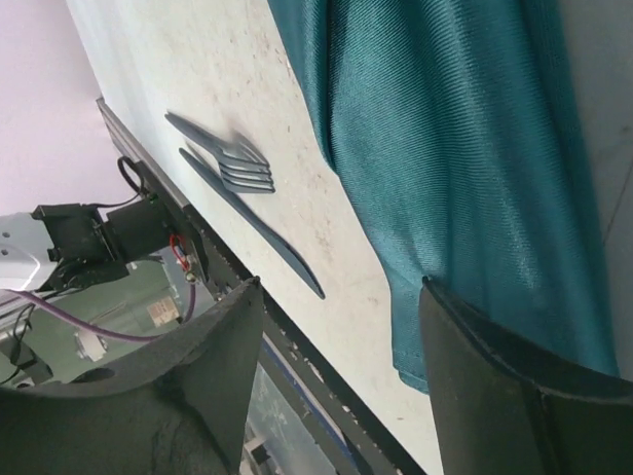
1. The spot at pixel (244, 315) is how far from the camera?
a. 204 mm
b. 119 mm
b. 119 mm
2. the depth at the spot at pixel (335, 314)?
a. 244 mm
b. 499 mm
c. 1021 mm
a. 244 mm
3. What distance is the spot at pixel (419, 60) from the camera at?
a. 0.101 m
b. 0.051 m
a. 0.101 m
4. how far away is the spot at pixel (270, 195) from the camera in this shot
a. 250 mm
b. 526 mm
a. 250 mm
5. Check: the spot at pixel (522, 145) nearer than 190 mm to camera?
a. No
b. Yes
b. Yes
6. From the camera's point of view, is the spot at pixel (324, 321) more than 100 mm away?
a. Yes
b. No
a. Yes
